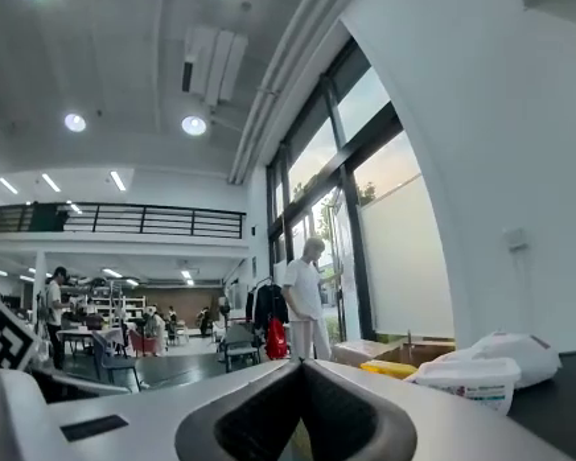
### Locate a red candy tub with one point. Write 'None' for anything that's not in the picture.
None

